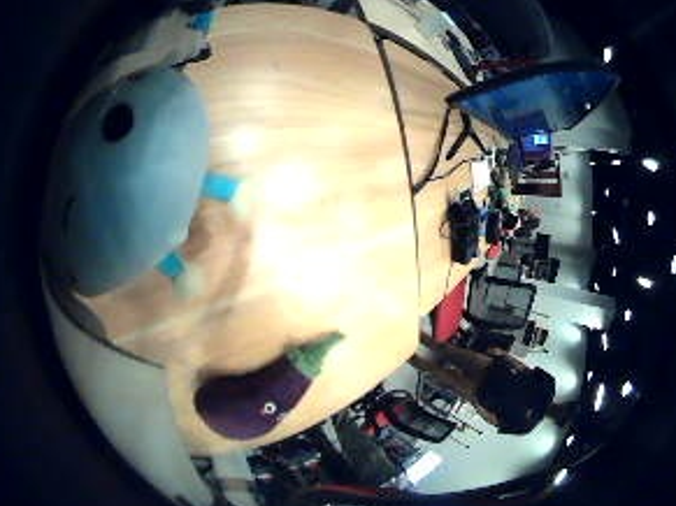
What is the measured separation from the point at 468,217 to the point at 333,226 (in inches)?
15.63

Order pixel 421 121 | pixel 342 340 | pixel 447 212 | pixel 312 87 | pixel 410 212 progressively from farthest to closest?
pixel 447 212 > pixel 421 121 > pixel 410 212 > pixel 342 340 > pixel 312 87

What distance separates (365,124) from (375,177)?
7.9 centimetres

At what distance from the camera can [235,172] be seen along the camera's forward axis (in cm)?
14.7

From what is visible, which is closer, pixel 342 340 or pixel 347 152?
pixel 347 152

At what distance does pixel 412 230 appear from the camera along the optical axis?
0.927 feet

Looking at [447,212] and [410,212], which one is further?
[447,212]

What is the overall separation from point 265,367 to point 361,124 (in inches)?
13.88

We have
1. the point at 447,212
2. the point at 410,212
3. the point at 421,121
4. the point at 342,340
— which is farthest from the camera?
the point at 447,212

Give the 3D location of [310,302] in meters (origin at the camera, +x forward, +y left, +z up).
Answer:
(0.216, 0.035, -0.063)

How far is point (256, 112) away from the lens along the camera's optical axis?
0.138m

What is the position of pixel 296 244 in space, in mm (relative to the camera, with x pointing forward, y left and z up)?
(193, 47, 8)

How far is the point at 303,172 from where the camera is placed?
179 mm

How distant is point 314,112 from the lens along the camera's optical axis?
16.5 centimetres

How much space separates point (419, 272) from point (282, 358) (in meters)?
0.340

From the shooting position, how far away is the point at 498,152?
639 mm

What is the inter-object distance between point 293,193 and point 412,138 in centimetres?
30.3

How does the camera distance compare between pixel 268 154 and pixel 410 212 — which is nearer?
pixel 268 154

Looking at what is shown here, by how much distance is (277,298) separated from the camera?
195 mm

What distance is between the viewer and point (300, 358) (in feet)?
0.612

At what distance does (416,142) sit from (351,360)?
1.499 ft

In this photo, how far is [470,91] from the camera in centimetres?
14.6

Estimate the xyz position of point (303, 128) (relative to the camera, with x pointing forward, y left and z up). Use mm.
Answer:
(165, 43, 138)
